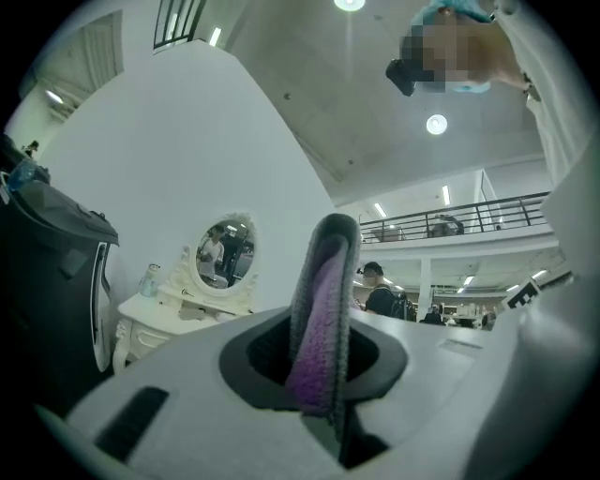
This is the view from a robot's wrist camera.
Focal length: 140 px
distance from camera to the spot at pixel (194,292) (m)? 0.850 meters.
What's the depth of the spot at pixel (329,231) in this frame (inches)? 4.0 inches.
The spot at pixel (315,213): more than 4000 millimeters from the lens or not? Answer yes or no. No.
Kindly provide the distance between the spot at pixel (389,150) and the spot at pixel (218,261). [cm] 534.6 centimeters.
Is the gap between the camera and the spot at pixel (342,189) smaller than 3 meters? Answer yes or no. No.
